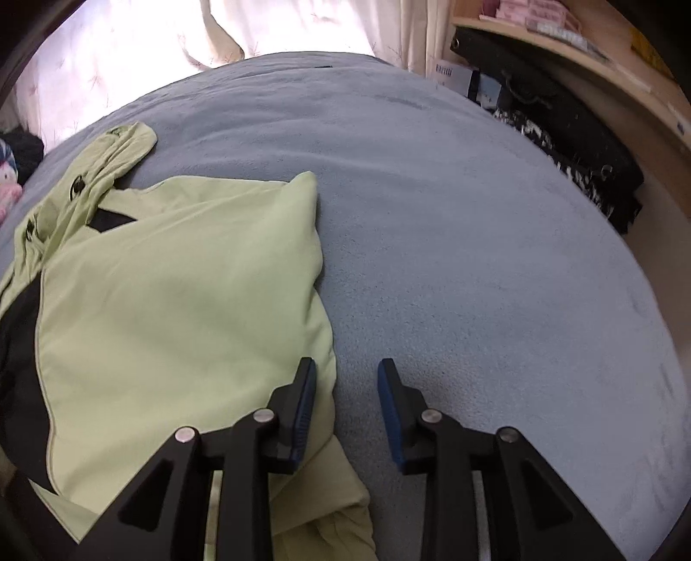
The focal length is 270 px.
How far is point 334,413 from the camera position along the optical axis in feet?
0.343

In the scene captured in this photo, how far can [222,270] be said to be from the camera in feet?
0.412

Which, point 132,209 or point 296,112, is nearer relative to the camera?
point 132,209

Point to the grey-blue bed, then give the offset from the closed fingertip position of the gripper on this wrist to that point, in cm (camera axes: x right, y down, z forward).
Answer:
(475,225), offset (9.2, -8.9, 4.2)

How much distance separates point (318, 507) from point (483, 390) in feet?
0.297

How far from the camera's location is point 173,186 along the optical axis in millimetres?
180

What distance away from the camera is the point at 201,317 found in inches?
4.52

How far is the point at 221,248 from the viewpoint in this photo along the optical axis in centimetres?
13.5

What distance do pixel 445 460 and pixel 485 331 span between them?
0.086 metres

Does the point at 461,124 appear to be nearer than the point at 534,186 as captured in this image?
No

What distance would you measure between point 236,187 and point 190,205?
0.039m

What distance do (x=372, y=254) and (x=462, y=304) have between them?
5.8 centimetres

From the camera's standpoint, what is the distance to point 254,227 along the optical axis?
14.6 centimetres

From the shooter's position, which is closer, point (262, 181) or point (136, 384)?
point (136, 384)

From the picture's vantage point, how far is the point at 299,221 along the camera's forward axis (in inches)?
5.76

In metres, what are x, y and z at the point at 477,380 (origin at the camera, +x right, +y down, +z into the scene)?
(0.063, 0.040, 0.114)

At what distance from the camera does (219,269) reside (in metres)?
0.126

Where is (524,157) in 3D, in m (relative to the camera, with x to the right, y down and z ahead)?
(0.230, -0.181, 0.250)
